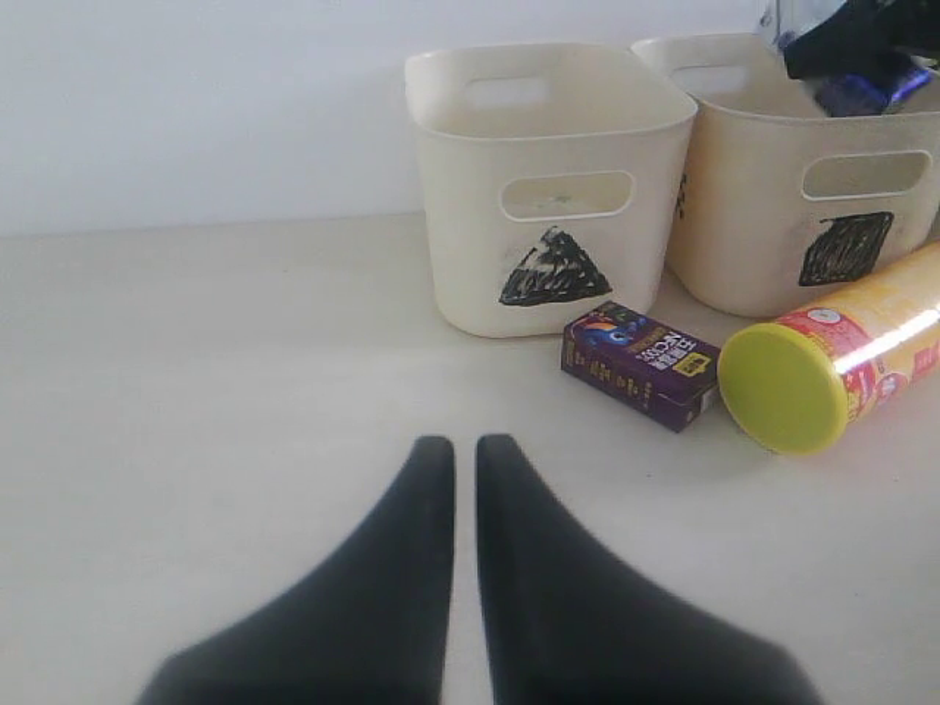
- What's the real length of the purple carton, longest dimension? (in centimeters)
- 9.4 cm
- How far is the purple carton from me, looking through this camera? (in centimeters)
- 39.9 cm
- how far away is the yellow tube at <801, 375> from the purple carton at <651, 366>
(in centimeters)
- 7.9 cm
